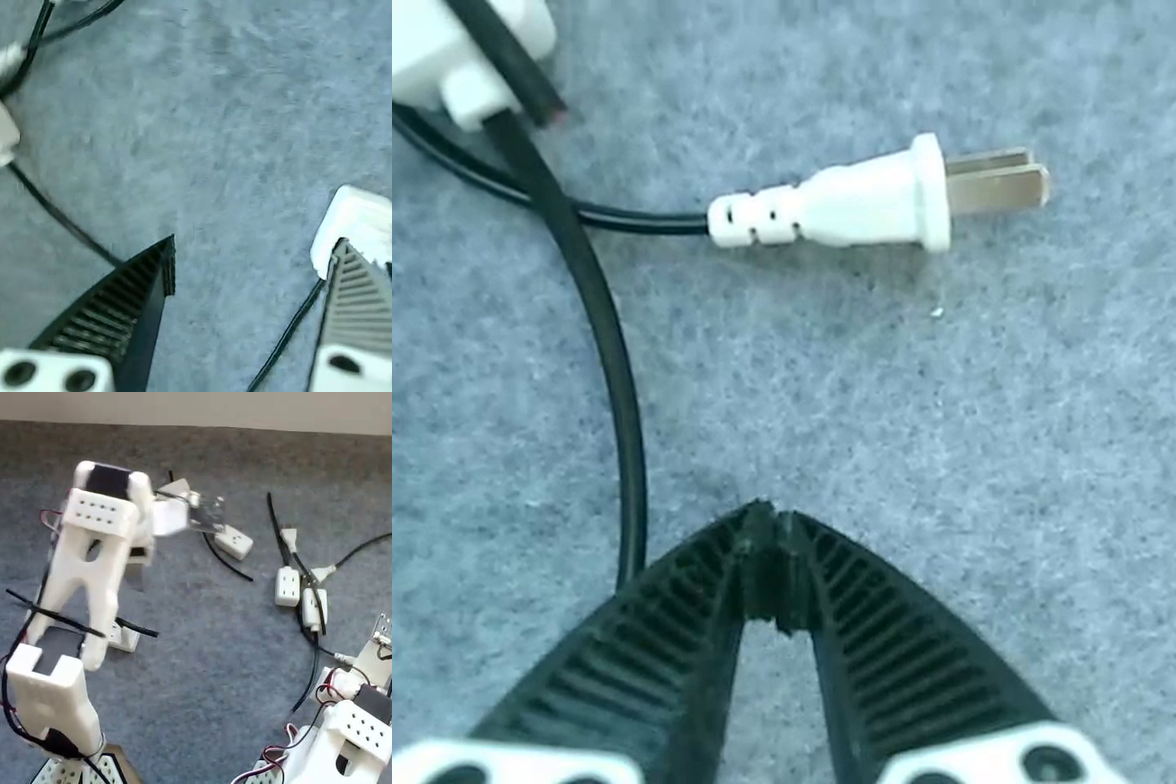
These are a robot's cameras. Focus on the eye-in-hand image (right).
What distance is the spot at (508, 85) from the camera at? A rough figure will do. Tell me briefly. Roughly 120 millimeters from the viewpoint.
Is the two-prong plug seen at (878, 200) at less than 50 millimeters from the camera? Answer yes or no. no
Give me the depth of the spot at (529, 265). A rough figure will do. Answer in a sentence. Its depth is about 140 millimeters.
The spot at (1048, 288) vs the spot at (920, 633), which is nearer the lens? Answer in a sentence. The spot at (920, 633) is nearer the lens.
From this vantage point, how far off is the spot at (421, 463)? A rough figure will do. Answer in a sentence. It's 146 millimeters away.
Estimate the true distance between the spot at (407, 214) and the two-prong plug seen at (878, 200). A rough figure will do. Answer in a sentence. I get 87 millimeters.
